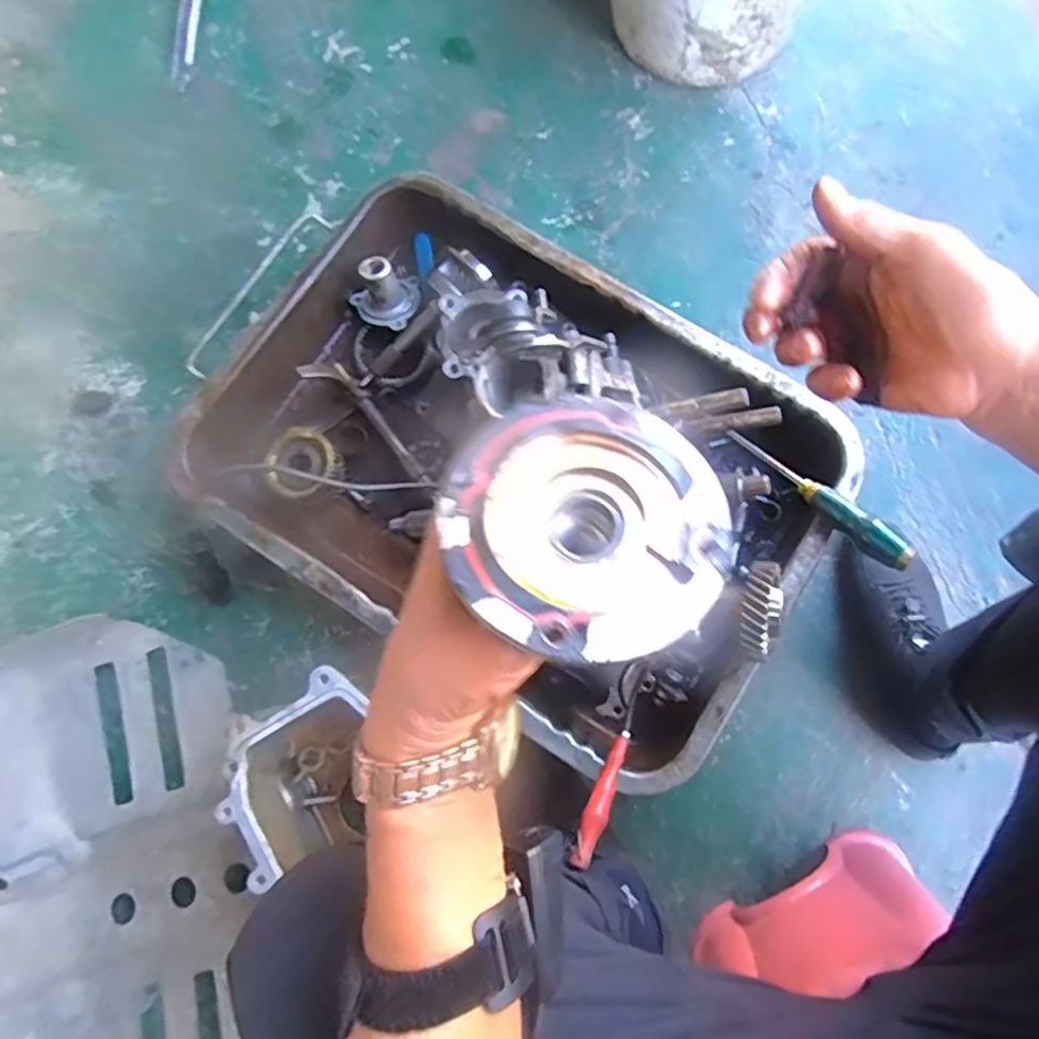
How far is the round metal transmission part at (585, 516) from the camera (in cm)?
27.3
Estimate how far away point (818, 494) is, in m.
0.646
